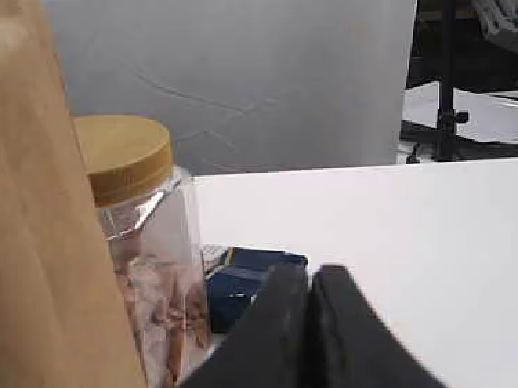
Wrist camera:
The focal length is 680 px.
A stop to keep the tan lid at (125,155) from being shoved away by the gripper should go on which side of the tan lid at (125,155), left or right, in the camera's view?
Left
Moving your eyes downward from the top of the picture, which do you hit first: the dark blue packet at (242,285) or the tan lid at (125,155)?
The tan lid
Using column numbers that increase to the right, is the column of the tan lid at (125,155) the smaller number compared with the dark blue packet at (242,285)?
Yes
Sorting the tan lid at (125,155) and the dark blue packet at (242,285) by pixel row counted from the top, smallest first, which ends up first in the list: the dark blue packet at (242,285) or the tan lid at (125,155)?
The tan lid
